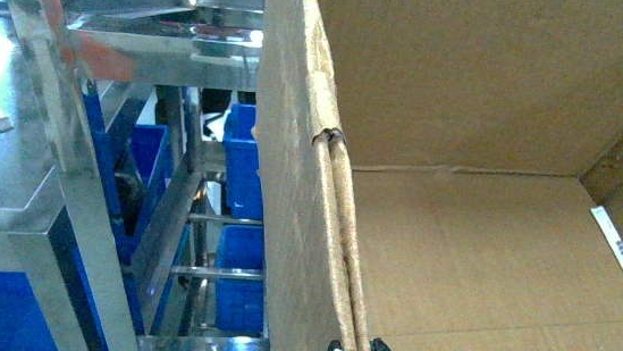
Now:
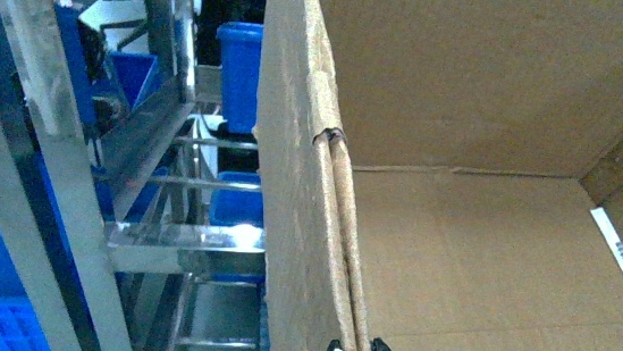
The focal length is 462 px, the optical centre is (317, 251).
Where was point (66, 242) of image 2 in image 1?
[106, 349]
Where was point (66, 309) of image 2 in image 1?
out of view
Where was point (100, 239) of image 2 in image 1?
out of view
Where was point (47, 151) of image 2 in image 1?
[98, 303]
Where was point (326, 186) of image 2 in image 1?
moved
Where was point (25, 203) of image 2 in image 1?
[79, 334]
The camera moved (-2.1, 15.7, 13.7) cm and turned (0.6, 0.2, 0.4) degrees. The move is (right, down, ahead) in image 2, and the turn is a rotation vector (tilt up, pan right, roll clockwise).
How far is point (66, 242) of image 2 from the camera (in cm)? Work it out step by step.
Same point in image 1: (106, 349)
Lens distortion: small
With the camera's turn undone = (106, 349) rotated by (-0.6, -0.2, -0.4) degrees = (104, 356)
Disparity in y = 356 − 242 = 114 px
Pixels from centre = 356 − 251 = 105 px
Depth = (focal length × move down − pixels from centre × move ahead) / disparity = (462 × 15.7 − 105 × 13.7) / 114 = (7253.4 − 1438.5) / 114 = 5814.9 / 114 = 51.0 cm
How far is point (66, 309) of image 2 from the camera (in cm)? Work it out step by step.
Same point in image 1: out of view, so can't triangulate
Depth by eye ≈ 53.6 cm
